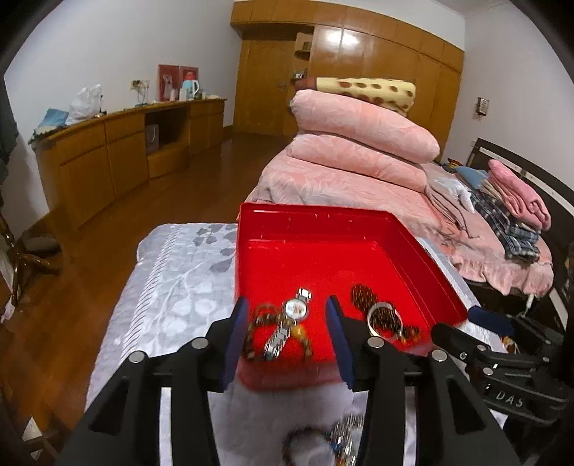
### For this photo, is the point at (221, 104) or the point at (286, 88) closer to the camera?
point at (221, 104)

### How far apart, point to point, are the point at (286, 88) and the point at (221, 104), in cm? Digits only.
138

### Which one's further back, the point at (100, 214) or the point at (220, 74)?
point at (220, 74)

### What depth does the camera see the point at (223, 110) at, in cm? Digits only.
225

